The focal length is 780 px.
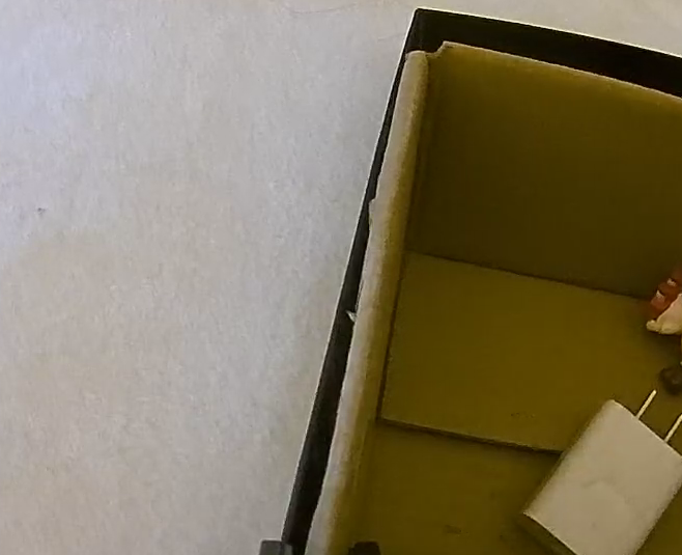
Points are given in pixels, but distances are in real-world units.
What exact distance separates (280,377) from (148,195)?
10.1 cm

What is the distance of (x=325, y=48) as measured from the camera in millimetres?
359

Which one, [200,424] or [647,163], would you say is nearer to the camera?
[647,163]

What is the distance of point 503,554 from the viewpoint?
0.223 metres

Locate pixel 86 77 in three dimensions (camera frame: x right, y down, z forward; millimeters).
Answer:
(-121, -99, 352)

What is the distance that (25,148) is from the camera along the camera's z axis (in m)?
0.328

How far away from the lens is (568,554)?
21.4 centimetres

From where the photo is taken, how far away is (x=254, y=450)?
0.251 metres

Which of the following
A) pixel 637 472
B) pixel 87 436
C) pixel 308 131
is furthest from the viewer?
pixel 308 131

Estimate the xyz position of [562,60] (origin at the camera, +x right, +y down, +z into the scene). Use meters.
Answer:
(0.101, -0.101, 0.336)

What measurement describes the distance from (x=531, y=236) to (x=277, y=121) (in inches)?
5.12

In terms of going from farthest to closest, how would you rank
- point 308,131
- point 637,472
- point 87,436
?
point 308,131, point 87,436, point 637,472

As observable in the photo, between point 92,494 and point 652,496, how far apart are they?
18.1 cm

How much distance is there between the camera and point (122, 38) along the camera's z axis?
0.367 meters

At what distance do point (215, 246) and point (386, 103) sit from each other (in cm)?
10.3

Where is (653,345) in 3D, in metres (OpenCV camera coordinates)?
(0.112, 0.022, 0.261)

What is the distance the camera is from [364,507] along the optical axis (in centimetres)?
23.2

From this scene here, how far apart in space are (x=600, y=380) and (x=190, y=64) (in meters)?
0.233

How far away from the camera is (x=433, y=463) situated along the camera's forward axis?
240 mm

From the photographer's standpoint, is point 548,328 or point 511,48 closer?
point 548,328

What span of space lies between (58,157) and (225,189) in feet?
0.266

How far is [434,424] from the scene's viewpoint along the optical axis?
245 mm
